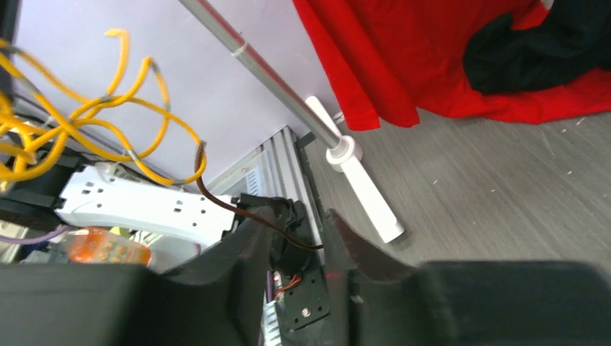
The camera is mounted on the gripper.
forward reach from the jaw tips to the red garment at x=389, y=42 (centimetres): 24
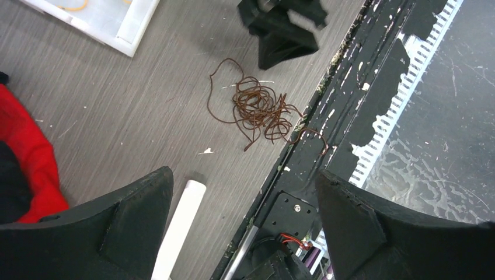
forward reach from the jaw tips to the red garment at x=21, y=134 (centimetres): 15
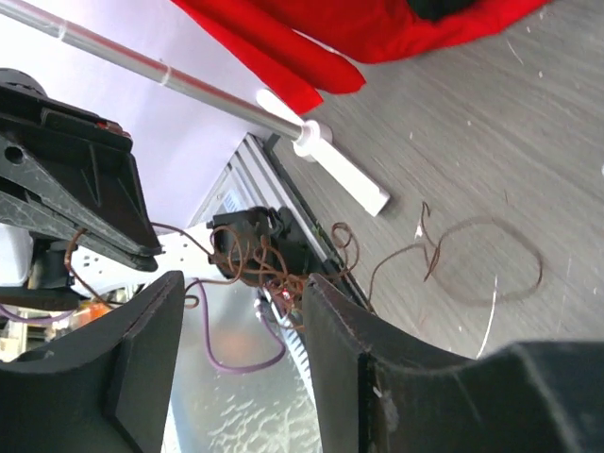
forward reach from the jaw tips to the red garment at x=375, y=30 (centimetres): 40
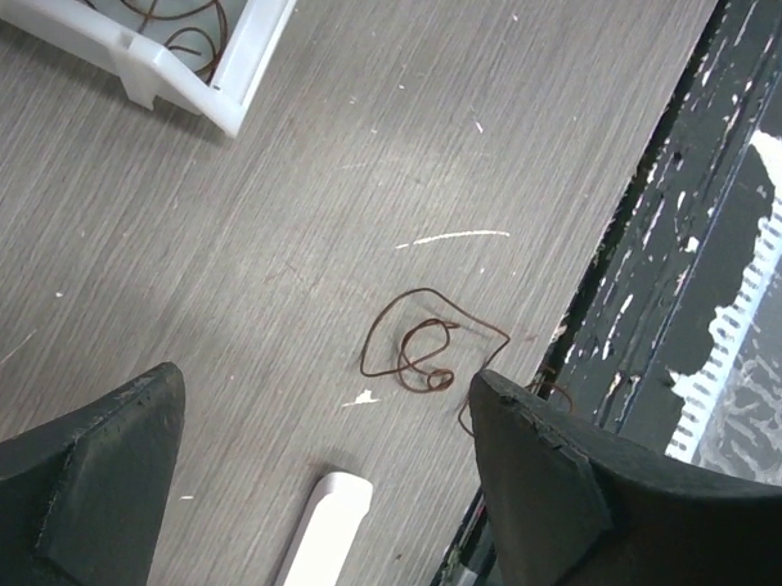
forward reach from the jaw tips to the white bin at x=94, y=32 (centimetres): 16
